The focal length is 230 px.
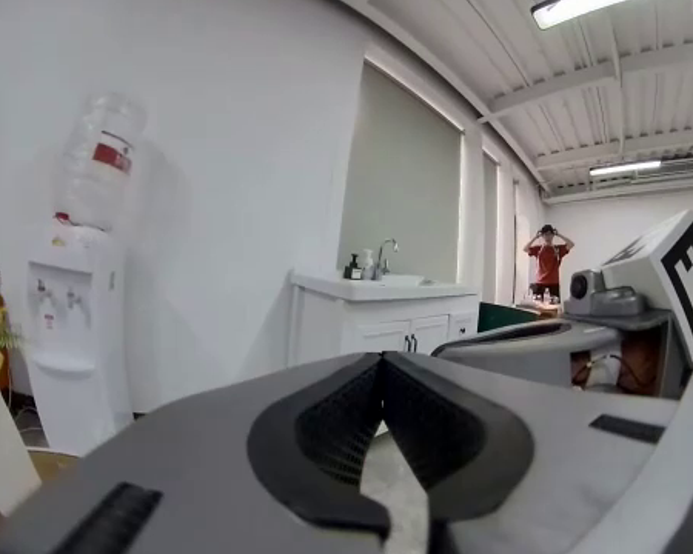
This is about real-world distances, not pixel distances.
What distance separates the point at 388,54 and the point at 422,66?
463 millimetres

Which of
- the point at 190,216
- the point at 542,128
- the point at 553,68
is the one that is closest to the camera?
the point at 190,216

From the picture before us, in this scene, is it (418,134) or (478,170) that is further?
(478,170)

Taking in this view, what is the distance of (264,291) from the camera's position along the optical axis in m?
1.119

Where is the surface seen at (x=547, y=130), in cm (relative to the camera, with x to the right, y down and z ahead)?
(271.5, -191.4, 203.5)

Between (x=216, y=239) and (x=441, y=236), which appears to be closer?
(x=216, y=239)

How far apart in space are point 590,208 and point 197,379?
575.2cm

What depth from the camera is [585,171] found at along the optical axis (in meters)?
2.549

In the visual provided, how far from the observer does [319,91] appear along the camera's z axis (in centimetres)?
112.4

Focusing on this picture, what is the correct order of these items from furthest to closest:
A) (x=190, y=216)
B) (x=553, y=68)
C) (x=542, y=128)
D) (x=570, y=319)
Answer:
(x=542, y=128)
(x=553, y=68)
(x=190, y=216)
(x=570, y=319)

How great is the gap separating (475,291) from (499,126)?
2332 millimetres

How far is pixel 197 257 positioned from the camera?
37.51 inches

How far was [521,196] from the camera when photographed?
2923 millimetres

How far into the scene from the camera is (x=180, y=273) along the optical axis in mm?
923

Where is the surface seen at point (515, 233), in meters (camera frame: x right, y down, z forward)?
(2.540, -0.590, 2.917)

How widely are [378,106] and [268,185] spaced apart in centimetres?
112.3

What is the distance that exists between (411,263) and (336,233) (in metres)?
0.742

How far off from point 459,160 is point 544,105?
4.613 feet

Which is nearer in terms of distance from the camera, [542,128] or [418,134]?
[418,134]

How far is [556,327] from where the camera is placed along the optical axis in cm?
13.0

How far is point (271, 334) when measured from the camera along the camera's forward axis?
115.3 cm

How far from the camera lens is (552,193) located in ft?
11.055

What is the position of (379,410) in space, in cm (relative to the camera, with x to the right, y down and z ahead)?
(1.4, 6.3, 10.5)
